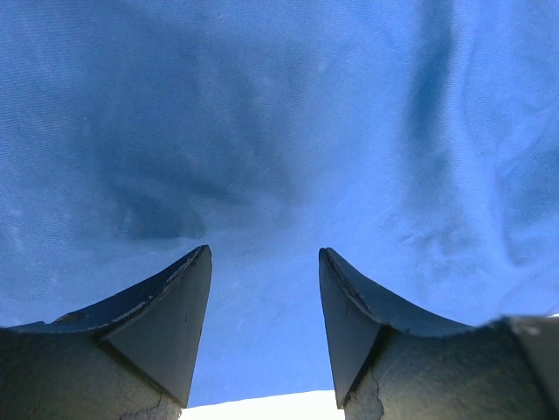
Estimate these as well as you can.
the cloth at (268, 131) lateral position vs fingertips:
Right by 0.1 cm.
camera range to the cloth at (268, 131):
13.7 cm.
